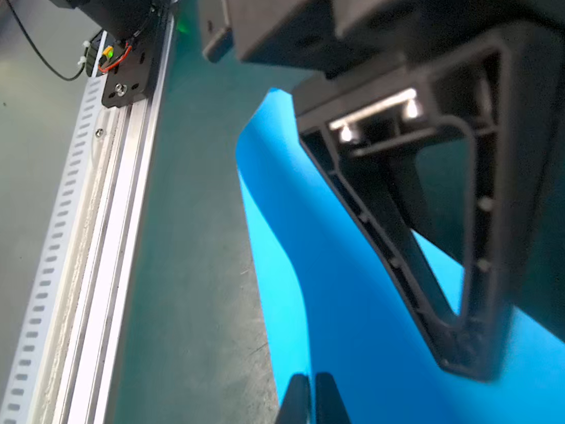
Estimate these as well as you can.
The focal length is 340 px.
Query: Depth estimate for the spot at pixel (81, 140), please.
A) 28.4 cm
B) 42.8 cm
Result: B)
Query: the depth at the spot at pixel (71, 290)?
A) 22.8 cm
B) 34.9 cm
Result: B)
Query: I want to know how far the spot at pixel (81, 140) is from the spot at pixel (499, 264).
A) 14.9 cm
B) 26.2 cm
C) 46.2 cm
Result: C)
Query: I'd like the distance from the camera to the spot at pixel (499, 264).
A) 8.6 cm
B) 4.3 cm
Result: A)
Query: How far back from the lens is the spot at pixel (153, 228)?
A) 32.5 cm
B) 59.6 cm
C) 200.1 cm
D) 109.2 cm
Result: A)
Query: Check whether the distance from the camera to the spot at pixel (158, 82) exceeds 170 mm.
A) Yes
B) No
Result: A)
